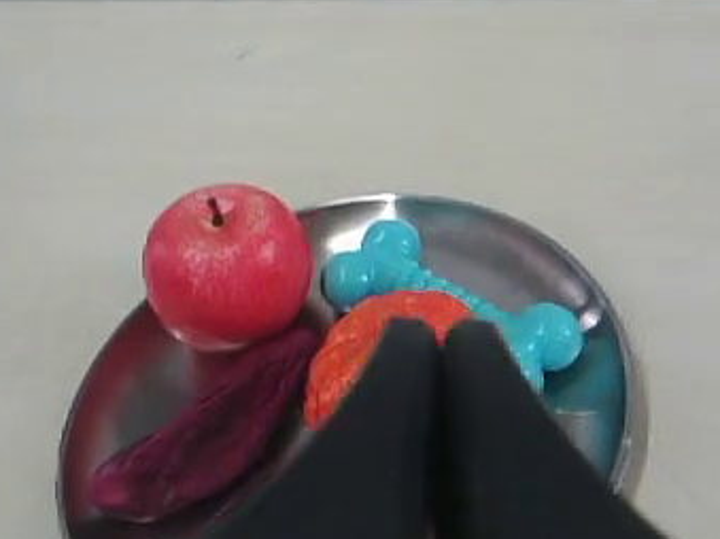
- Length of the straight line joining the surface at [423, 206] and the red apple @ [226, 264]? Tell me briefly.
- Measured in 3D, the distance from the surface at [423, 206] to the red apple @ [226, 264] is 12.5 centimeters.
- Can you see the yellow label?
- no
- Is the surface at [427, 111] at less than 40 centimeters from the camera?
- no
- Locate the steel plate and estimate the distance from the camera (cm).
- [602, 304], 49.3 centimeters
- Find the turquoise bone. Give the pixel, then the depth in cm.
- [379, 274], 52.6 centimeters
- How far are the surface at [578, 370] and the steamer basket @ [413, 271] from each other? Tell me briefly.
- I'd need a view that shows the steamer basket, and this one doesn't.
